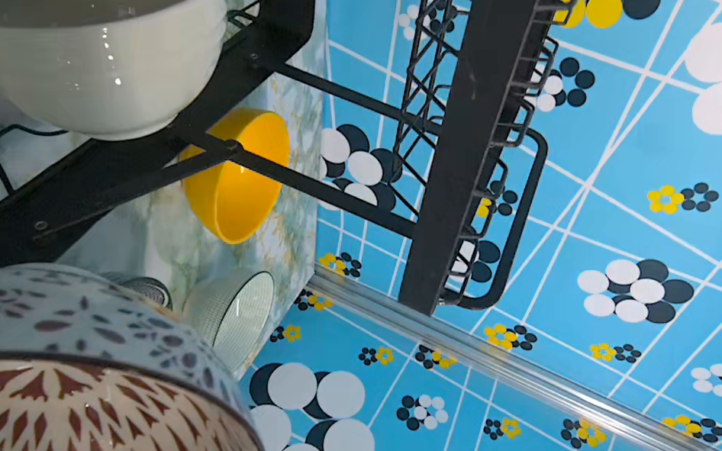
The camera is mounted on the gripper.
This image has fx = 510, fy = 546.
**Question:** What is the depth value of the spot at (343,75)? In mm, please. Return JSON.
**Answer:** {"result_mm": 668}

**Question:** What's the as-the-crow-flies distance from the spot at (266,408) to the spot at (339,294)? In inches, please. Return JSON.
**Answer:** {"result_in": 8.5}

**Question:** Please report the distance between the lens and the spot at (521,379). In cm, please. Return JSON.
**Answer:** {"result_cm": 82.7}

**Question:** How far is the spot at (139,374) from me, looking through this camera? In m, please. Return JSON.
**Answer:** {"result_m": 0.102}

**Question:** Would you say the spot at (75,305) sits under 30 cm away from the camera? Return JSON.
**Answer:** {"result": true}

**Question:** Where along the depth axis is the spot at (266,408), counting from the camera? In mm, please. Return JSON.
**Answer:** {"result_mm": 773}

